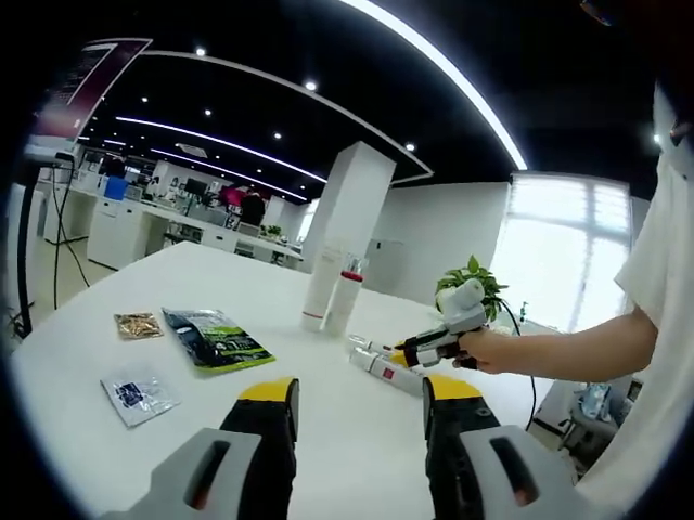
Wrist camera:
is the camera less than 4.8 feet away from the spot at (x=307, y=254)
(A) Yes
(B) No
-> (B) No
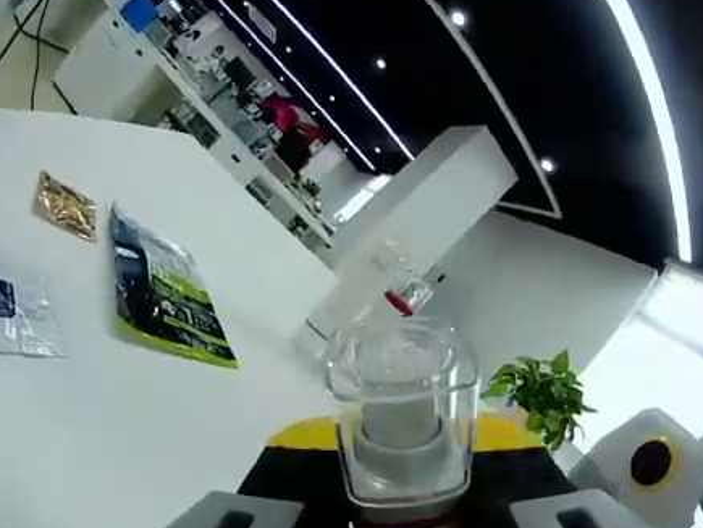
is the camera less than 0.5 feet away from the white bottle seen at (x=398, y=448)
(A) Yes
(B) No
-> (A) Yes
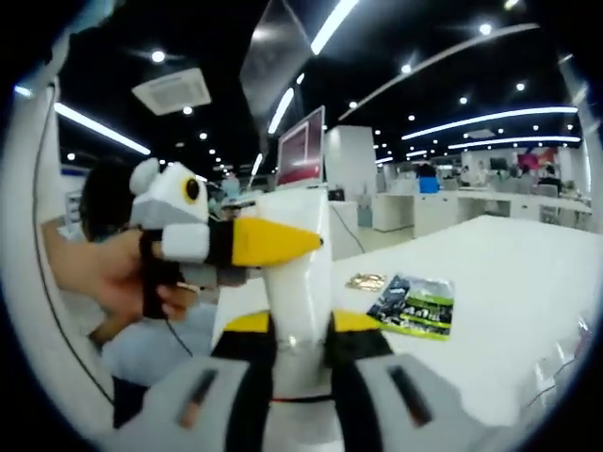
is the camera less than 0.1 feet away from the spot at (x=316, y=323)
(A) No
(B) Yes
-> (A) No
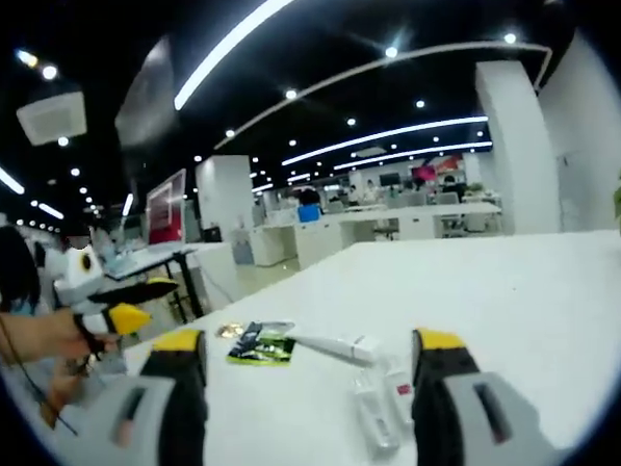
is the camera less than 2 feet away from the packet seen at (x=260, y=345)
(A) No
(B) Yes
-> (B) Yes
